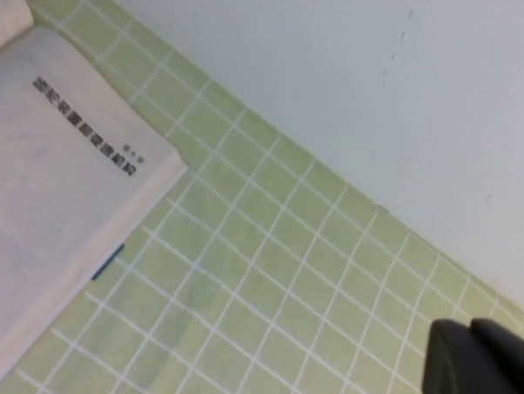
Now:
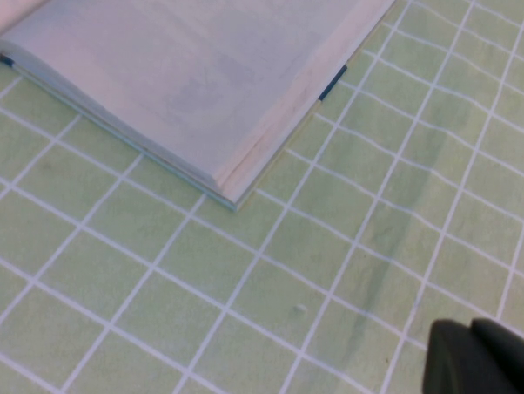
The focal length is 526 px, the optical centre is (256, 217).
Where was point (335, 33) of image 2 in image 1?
[120, 215]
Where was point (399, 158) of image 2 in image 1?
[150, 337]
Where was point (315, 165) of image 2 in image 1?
[75, 345]
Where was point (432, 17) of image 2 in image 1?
[210, 197]
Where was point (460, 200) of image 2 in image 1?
[189, 378]
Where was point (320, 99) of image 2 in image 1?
[93, 279]
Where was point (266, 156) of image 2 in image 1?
[30, 340]
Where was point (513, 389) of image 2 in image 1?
on the gripper
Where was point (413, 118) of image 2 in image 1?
[170, 298]
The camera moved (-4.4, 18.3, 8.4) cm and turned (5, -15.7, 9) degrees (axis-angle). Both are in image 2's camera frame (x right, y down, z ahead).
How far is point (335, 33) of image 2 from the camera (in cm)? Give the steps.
Same point in image 1: (120, 215)
Lens distortion: small
With the camera's turn undone = (120, 215) rotated by (-5, 15.7, -9) degrees = (271, 270)
Parallax in y = 270 - 33 = 237 px
Pixels from centre = 270 - 217 = 53 px
Depth = (focal length * move down - pixels from centre * move ahead) / parallax = (526 * 18.3 - 53 * 8.4) / 237 = (9625.8 - 445.2) / 237 = 9180.6 / 237 = 38.7 cm
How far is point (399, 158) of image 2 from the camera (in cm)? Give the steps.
Same point in image 1: (150, 337)
Lens distortion: small
With the camera's turn undone = (150, 337) rotated by (-5, 15.7, -9) degrees = (318, 389)
Parallax in y = 389 - 158 = 231 px
Pixels from centre = 389 - 217 = 172 px
Depth = (focal length * move down - pixels from centre * move ahead) / parallax = (526 * 18.3 - 172 * 8.4) / 231 = (9625.8 - 1444.8) / 231 = 8181 / 231 = 35.4 cm
